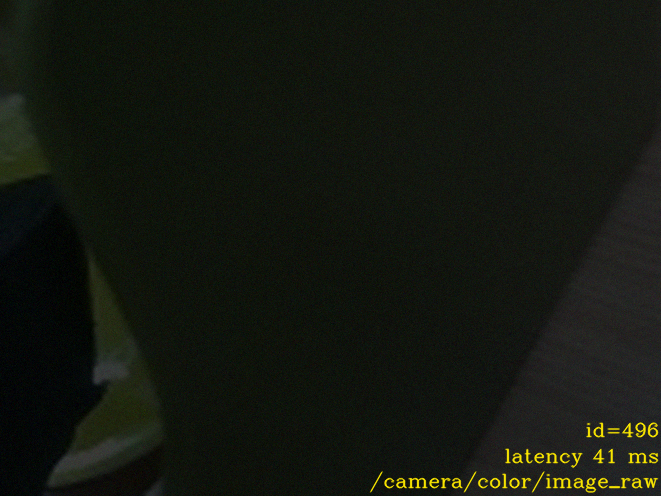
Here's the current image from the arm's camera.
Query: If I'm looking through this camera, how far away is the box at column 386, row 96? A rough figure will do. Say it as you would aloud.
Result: Twelve centimetres
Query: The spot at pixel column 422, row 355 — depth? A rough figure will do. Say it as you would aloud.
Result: Fifteen centimetres
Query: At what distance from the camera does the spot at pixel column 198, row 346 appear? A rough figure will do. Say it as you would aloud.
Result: Eleven centimetres
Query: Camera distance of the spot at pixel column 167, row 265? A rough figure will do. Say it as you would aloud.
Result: Nine centimetres
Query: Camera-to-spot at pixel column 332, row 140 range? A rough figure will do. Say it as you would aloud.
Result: Twelve centimetres
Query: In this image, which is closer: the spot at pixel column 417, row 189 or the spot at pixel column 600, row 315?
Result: The spot at pixel column 417, row 189
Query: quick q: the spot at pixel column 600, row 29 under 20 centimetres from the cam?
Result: Yes
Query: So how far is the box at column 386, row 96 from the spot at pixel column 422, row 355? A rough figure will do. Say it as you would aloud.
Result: Five centimetres
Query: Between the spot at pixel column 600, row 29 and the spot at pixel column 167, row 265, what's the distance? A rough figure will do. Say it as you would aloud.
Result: Eleven centimetres
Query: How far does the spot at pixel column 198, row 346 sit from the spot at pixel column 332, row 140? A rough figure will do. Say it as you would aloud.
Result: Three centimetres
